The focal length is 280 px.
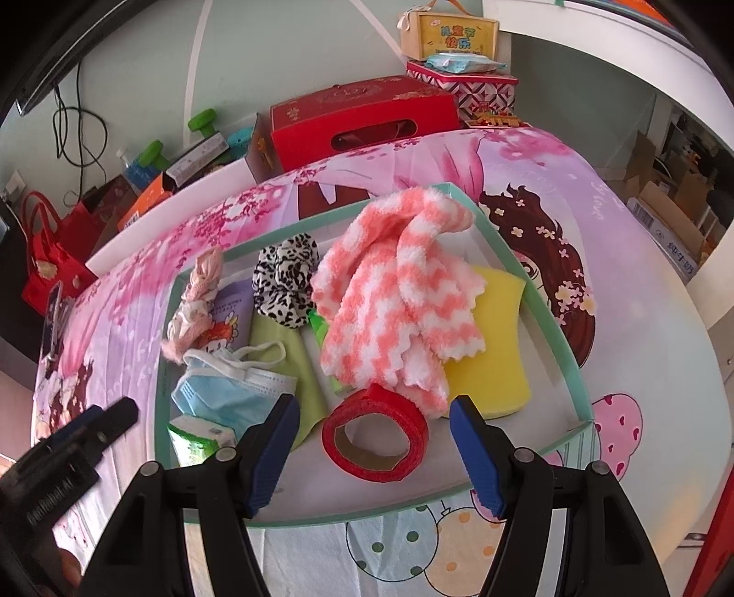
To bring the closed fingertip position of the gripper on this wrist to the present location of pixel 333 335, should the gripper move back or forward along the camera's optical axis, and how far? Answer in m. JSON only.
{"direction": "forward", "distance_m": 0.026}

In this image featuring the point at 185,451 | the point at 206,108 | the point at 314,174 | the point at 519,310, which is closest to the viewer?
the point at 185,451

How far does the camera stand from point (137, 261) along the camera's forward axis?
1.063 ft

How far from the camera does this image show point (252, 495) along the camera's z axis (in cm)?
6.2

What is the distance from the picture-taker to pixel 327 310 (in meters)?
0.170

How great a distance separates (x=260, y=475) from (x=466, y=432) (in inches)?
2.78

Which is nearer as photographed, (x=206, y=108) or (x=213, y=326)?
(x=213, y=326)

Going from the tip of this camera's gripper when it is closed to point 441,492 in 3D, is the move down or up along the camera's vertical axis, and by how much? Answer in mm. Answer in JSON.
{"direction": "down", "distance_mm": 56}

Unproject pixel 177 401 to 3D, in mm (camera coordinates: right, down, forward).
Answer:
(-144, 57, 168)

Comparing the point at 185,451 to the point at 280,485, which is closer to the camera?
the point at 185,451

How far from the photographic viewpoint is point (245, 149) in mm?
459

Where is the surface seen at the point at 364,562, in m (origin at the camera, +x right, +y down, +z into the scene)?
(-0.005, 0.146, 0.128)

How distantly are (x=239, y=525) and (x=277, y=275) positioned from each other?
0.164 metres

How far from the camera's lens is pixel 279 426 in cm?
9.1

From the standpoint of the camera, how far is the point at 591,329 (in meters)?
0.169

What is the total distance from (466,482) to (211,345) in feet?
0.664

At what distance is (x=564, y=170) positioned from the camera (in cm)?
26.6

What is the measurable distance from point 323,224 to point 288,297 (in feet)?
0.302

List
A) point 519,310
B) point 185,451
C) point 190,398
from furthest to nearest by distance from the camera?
point 519,310
point 190,398
point 185,451

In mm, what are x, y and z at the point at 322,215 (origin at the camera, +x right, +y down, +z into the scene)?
(-44, -97, 235)

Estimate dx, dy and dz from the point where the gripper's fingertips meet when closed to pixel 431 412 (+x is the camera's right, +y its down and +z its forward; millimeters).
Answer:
(29, 8, 7)

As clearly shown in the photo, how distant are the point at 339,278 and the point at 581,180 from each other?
344 millimetres

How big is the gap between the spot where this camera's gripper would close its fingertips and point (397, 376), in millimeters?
19

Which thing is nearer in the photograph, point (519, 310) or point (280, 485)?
point (280, 485)

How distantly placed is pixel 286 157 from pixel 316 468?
441mm

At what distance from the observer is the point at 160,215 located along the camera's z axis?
1.126 ft

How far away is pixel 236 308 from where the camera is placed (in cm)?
21.1
